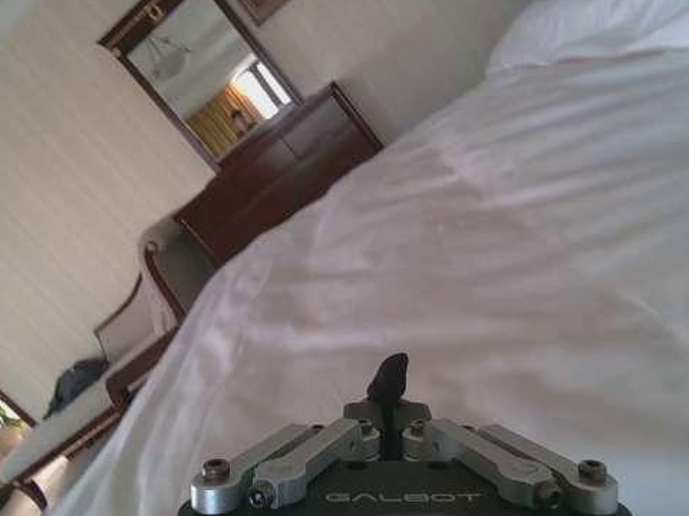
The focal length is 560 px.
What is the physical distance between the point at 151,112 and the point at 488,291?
3.391m

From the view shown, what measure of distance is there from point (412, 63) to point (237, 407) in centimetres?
307.3

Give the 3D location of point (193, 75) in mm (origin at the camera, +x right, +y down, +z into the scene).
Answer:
(-886, -1072, 3356)

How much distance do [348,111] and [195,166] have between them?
3.678 ft

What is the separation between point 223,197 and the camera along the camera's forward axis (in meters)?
3.131

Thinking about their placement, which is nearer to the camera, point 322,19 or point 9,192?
point 322,19

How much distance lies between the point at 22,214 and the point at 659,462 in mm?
4110

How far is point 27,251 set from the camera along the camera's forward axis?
12.272 feet

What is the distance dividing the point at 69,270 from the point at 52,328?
0.471 m

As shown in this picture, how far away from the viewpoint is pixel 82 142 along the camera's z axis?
3526mm

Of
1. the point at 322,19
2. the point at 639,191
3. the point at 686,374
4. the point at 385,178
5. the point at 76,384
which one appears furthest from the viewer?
the point at 76,384

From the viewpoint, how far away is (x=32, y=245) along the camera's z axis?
12.237ft

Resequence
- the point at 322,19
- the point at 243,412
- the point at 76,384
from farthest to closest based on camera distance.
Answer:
the point at 76,384
the point at 322,19
the point at 243,412

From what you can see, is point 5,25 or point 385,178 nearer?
point 385,178

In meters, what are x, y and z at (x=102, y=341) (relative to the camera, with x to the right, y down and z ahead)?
(-1.640, 0.573, 3.814)

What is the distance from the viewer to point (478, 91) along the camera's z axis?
4.384ft

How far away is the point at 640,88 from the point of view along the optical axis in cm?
58.8

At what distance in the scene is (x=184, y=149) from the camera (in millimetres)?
3514

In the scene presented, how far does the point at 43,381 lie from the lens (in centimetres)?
400.8

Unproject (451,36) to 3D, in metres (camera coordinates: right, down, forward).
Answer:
(0.618, -1.276, 3.272)

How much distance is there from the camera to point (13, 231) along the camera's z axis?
12.156ft

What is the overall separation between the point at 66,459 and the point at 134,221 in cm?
190.2

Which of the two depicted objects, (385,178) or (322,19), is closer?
(385,178)
